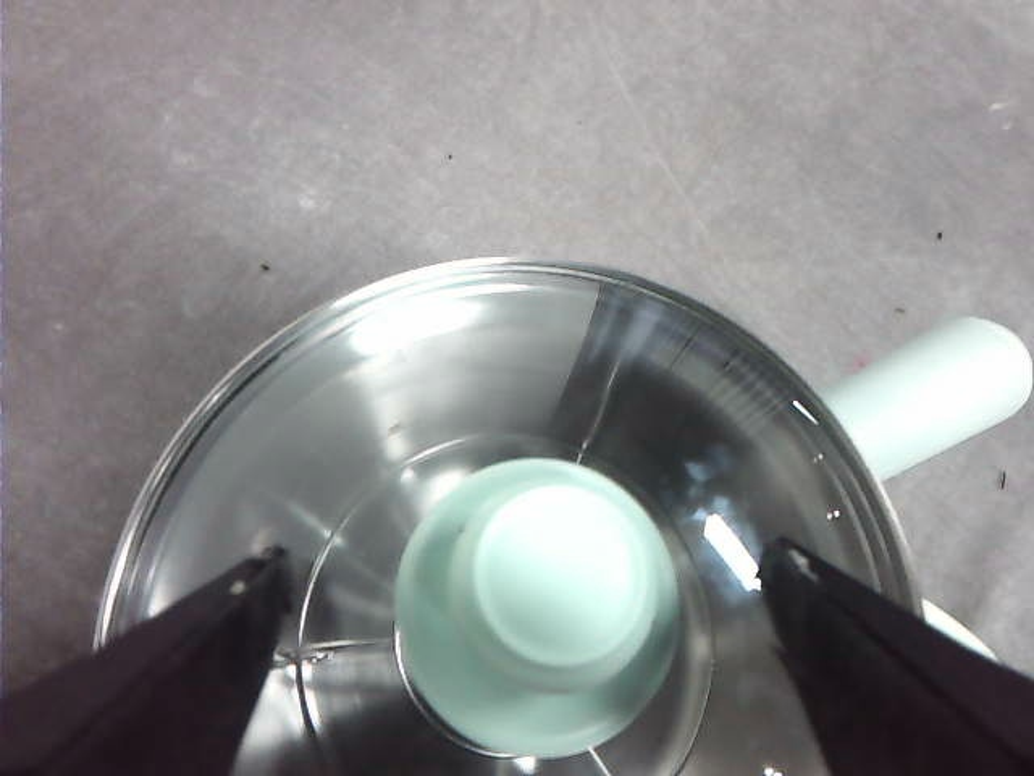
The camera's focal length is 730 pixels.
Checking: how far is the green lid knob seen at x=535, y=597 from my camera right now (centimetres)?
Roughly 10.4 centimetres.

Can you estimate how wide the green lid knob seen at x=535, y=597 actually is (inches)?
Roughly 1.8 inches.

